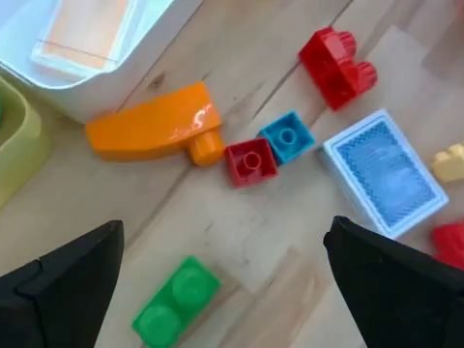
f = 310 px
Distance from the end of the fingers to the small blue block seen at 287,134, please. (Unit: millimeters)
About 161 mm.
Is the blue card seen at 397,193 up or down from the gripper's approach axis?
To aim directly at the blue card seen at 397,193, the end effector must shift, in its own frame, down.
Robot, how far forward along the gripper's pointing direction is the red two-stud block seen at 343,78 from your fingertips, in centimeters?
Something like 16.6 cm.
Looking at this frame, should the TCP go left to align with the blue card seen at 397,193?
No
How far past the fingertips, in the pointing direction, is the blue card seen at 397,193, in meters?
Estimated 0.130 m.
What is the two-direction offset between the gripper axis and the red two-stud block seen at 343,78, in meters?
It's 0.107 m to the right and 0.044 m up in the gripper's frame.
